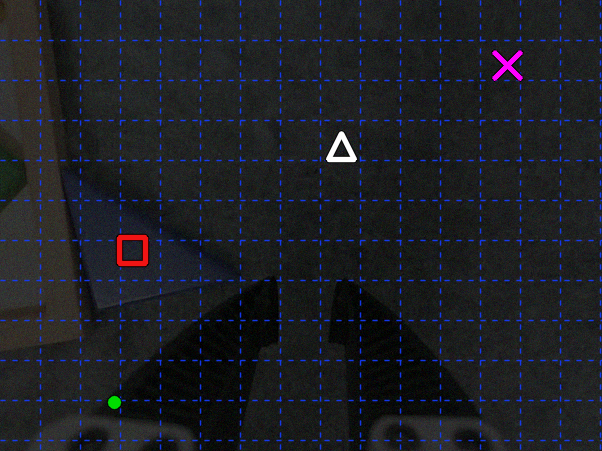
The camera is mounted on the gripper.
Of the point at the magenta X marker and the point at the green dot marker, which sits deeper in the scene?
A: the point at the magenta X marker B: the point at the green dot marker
A: the point at the magenta X marker
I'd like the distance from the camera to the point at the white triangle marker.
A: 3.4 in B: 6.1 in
B: 6.1 in
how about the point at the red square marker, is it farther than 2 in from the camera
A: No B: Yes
B: Yes
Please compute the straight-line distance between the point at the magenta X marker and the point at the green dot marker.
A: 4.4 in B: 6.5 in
B: 6.5 in
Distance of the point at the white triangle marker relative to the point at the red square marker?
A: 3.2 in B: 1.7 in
A: 3.2 in
